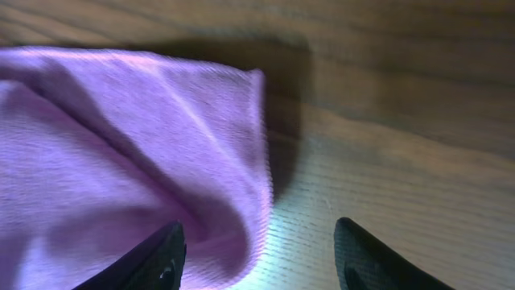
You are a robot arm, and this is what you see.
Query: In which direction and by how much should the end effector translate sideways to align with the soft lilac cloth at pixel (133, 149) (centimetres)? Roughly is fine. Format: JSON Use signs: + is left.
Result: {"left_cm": 8}
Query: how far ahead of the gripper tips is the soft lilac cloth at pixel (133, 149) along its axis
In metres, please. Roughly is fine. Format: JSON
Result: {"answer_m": 0.08}
